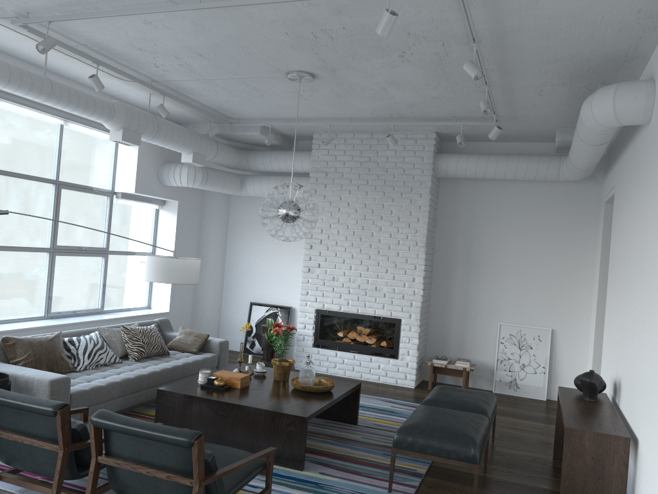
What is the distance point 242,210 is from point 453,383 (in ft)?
13.0

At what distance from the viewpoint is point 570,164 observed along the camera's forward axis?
618 cm

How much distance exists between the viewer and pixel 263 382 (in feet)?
16.7

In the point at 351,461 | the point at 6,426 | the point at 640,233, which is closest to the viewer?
the point at 6,426

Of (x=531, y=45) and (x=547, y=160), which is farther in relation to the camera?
(x=547, y=160)

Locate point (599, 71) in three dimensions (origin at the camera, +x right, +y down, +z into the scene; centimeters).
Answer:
(217, -140, 456)

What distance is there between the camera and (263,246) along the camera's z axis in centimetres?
858

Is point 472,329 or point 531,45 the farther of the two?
point 472,329

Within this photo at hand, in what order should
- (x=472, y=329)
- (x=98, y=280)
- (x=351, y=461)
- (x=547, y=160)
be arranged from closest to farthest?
1. (x=351, y=461)
2. (x=547, y=160)
3. (x=472, y=329)
4. (x=98, y=280)

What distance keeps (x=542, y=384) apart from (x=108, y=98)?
20.6ft

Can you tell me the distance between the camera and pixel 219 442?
14.3 ft

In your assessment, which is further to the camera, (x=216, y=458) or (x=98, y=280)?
(x=98, y=280)

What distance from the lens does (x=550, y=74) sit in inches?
186

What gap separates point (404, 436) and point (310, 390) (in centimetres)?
115

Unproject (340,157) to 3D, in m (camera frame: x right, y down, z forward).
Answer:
(0.16, -1.18, 7.57)

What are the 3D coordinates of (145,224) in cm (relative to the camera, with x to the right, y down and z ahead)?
(-1369, -165, 4251)

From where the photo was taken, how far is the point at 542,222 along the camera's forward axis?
7.23 m

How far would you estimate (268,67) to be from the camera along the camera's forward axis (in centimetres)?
513

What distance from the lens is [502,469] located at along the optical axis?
4.54 metres

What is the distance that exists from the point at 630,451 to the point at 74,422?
3.50 m

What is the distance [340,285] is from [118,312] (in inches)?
115

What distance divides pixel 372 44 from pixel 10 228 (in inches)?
861

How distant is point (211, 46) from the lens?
471 cm
